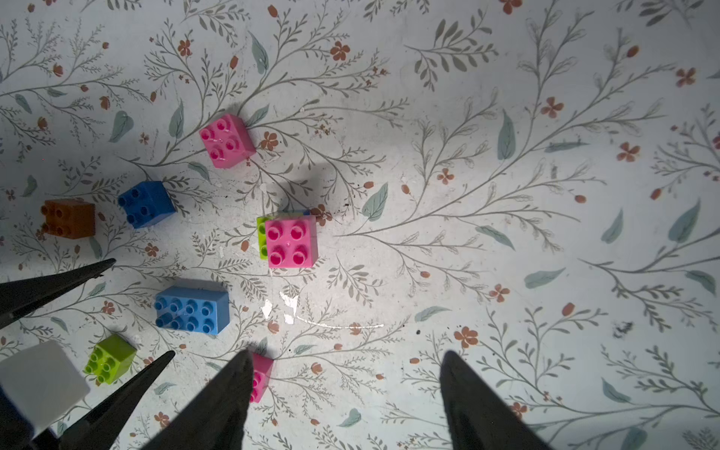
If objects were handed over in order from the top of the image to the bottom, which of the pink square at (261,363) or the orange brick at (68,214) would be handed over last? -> the pink square
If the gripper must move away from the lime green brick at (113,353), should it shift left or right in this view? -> right
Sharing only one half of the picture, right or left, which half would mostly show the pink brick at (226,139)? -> left
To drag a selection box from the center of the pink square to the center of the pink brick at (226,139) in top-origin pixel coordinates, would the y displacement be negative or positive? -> negative
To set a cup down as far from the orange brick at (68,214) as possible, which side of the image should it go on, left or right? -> right
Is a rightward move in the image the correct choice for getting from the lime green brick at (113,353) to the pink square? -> yes
